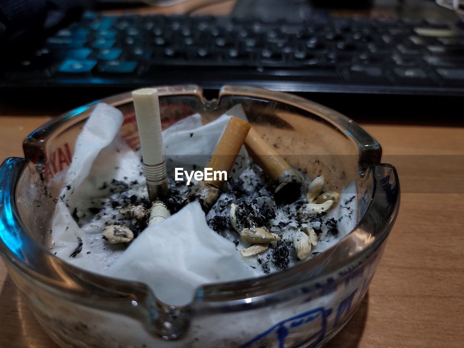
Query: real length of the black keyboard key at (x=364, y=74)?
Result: 18 millimeters
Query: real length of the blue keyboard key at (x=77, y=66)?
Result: 17 millimeters
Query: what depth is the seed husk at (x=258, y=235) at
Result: 135 millimeters
